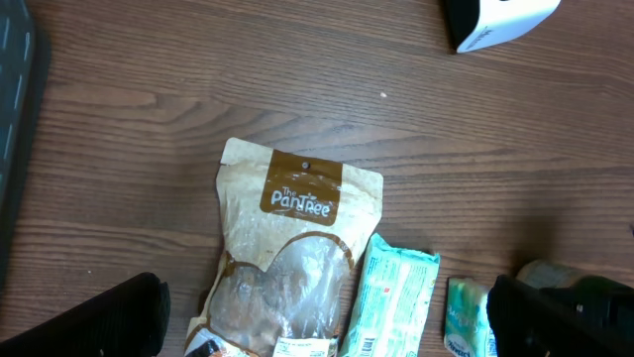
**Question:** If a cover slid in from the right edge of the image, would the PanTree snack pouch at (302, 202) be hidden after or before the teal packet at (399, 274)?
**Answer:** After.

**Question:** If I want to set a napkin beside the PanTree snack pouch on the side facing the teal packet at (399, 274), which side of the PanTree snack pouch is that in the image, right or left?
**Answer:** Right.

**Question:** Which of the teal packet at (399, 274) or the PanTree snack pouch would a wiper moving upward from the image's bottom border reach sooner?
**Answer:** The teal packet.

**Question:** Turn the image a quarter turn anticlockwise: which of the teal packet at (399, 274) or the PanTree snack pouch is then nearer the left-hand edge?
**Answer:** The PanTree snack pouch.

